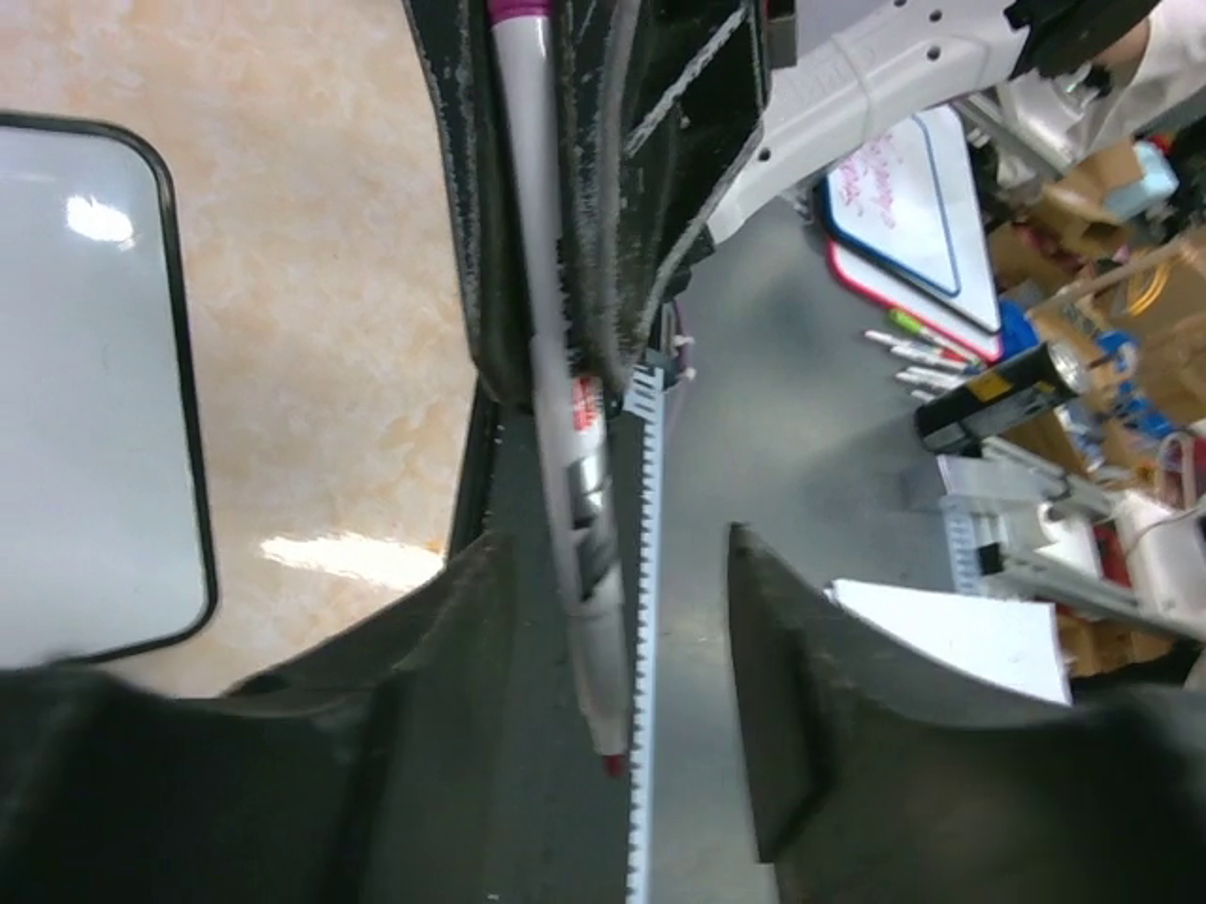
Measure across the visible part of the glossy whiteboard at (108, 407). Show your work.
True span ~ 20.8 cm
Edge pixels: (108, 127), (108, 656)
Span in pixels = 656 - 127 = 529 px
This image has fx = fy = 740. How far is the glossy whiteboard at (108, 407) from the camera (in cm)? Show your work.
Distance = focal length * true span / span in pixels = 740 * 20.8 / 529 = 29.1 cm
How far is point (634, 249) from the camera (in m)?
0.11
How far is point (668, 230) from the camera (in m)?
0.13
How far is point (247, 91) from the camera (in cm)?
47.5
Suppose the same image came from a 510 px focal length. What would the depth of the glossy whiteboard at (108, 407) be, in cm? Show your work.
Distance = focal length * true span / span in pixels = 510 * 20.8 / 529 = 20.1 cm
